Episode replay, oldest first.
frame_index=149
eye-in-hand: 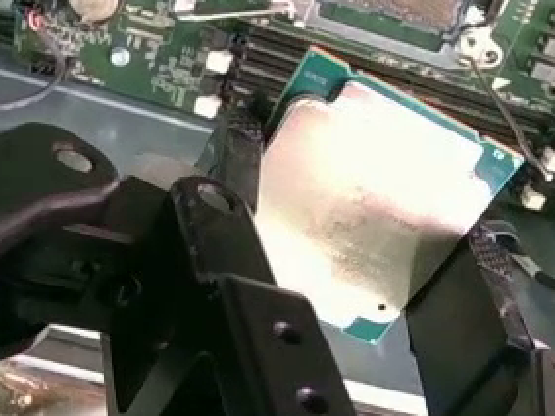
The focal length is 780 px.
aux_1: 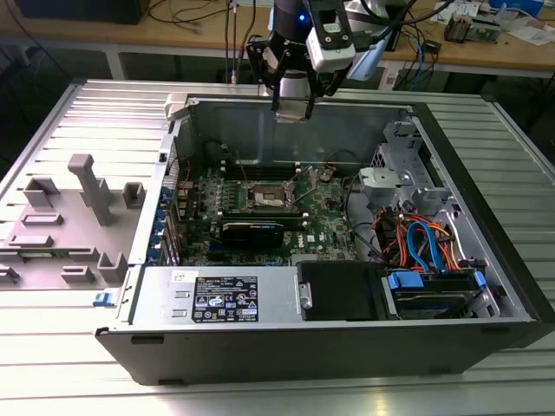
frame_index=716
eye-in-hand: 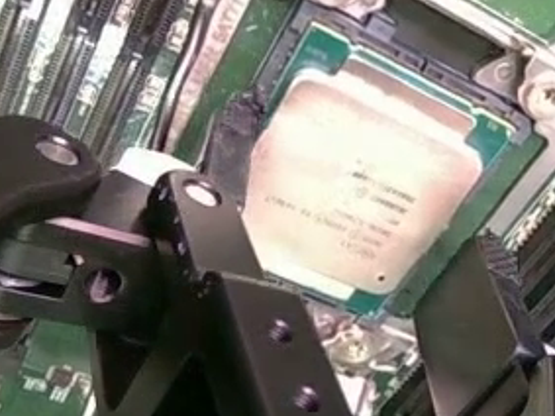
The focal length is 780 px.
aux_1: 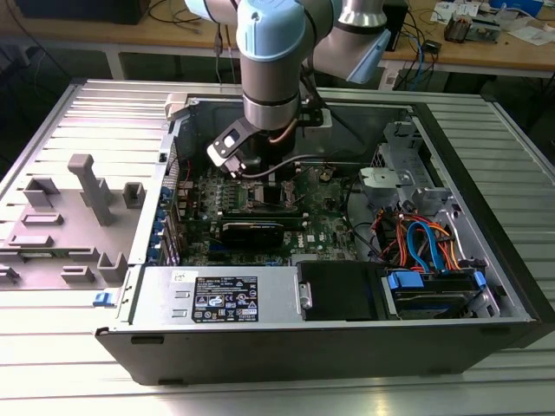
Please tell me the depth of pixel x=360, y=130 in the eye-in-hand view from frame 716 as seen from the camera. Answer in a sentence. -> Pixel x=360, y=130 in the eye-in-hand view from frame 716 is at a depth of 14.4 cm.
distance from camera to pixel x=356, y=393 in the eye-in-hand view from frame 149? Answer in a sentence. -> The depth of pixel x=356, y=393 in the eye-in-hand view from frame 149 is 22.1 cm.
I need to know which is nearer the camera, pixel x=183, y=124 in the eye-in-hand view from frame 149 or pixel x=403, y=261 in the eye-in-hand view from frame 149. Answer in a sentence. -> Looking at pixel x=183, y=124 in the eye-in-hand view from frame 149 and pixel x=403, y=261 in the eye-in-hand view from frame 149, what sits nearer the lens is pixel x=403, y=261 in the eye-in-hand view from frame 149.
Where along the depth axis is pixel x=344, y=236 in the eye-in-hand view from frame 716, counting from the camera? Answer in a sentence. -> Relative to the camera, pixel x=344, y=236 in the eye-in-hand view from frame 716 sits at a depth of 15.7 cm.
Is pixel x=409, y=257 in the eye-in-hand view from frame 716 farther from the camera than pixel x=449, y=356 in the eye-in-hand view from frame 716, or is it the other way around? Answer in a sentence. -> From the camera's viewpoint, the farther of pixel x=409, y=257 in the eye-in-hand view from frame 716 and pixel x=449, y=356 in the eye-in-hand view from frame 716 is pixel x=409, y=257 in the eye-in-hand view from frame 716.
